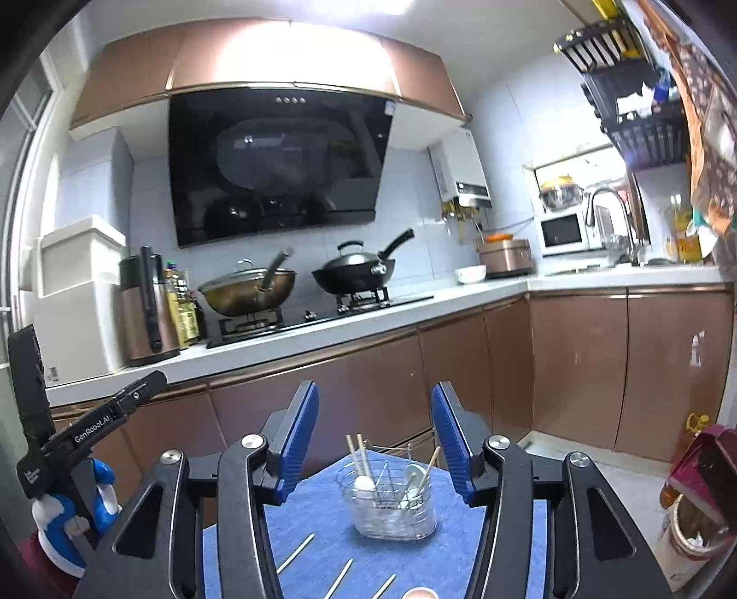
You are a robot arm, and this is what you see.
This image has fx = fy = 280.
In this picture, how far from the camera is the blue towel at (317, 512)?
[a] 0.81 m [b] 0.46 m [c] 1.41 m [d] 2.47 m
b
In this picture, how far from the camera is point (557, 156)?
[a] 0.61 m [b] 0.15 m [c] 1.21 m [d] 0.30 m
c
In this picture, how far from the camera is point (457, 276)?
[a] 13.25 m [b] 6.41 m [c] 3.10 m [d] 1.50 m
d
